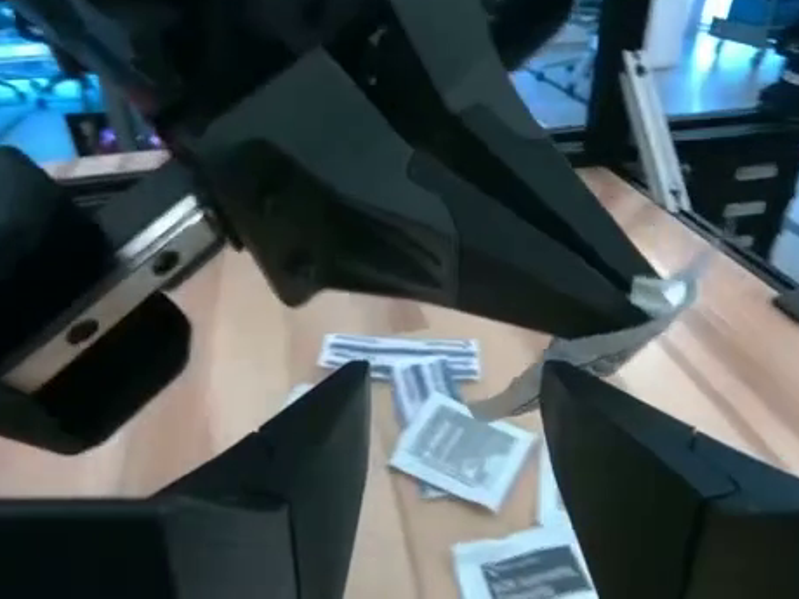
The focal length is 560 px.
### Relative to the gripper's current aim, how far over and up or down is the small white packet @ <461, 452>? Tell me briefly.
Move the gripper 1.4 centimetres to the right and 10.9 centimetres down.

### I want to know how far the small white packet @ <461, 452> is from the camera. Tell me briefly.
Depth: 26.9 centimetres.

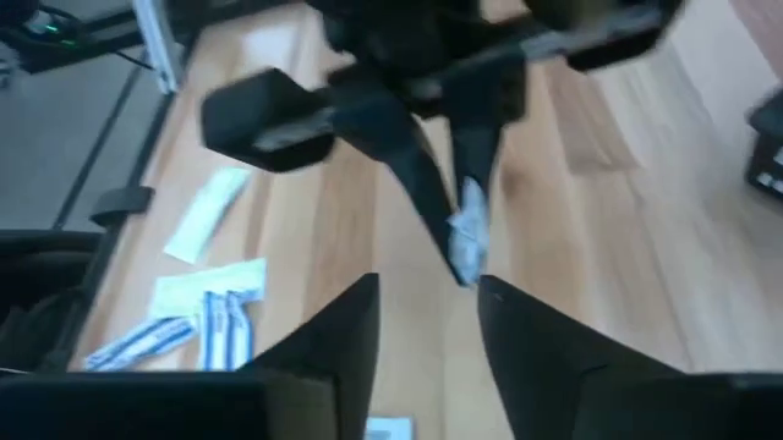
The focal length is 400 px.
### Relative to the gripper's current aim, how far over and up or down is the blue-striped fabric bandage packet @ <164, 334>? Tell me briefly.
Move the gripper 16.6 centimetres to the left and 11.2 centimetres down.

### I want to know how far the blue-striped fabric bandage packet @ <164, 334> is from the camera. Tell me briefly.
Depth: 26.9 centimetres.

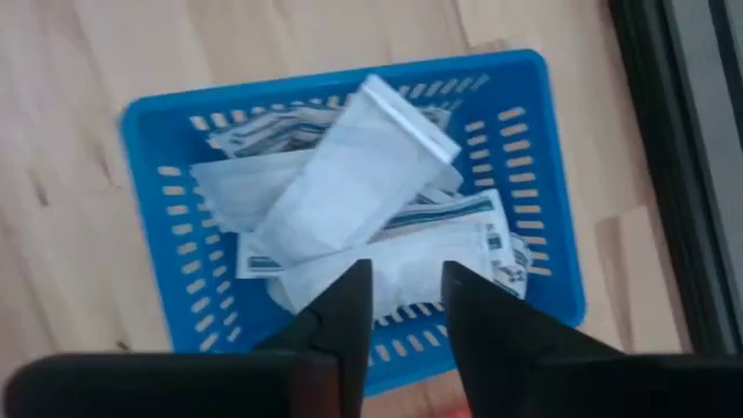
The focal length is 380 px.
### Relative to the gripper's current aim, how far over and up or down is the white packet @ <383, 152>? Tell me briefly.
Move the gripper 0.7 centimetres to the left and 2.8 centimetres up.

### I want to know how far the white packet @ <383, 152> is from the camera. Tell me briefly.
Depth: 13.1 centimetres.

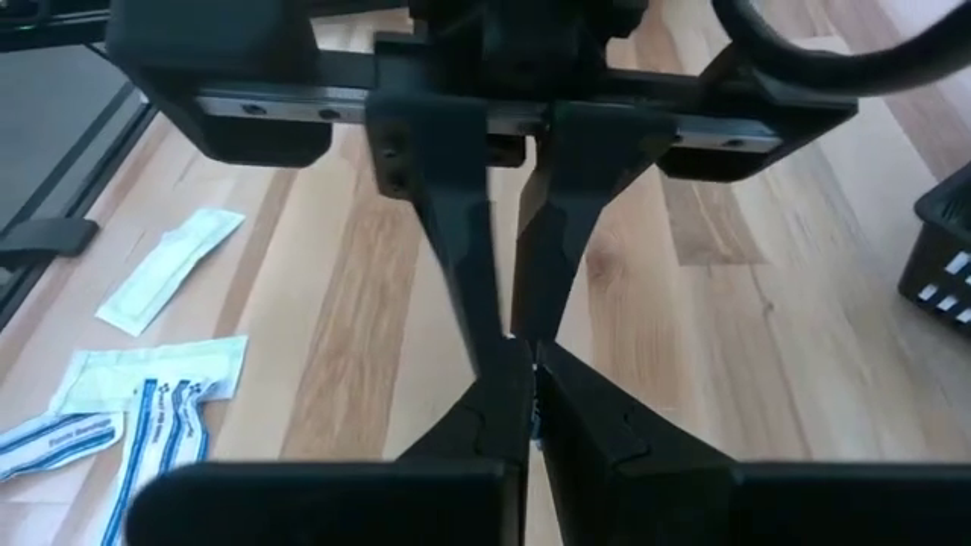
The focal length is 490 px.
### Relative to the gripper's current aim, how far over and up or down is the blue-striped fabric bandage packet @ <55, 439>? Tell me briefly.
Move the gripper 20.3 centimetres to the left and 9.0 centimetres down.

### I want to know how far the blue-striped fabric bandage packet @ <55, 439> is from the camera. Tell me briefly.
Depth: 21.7 centimetres.

